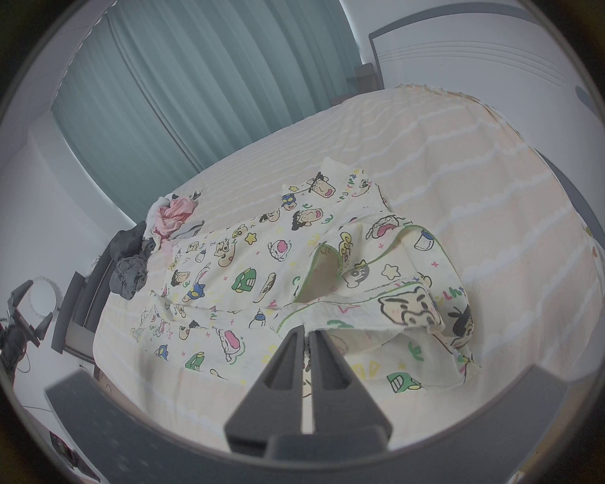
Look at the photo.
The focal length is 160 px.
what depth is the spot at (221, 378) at 16.5 cm from the camera.
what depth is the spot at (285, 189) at 36.5 cm from the camera.
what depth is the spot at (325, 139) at 52.4 cm from the camera.
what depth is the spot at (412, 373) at 9.7 cm from the camera.
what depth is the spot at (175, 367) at 19.3 cm from the camera.
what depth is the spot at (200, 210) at 57.7 cm from the camera.
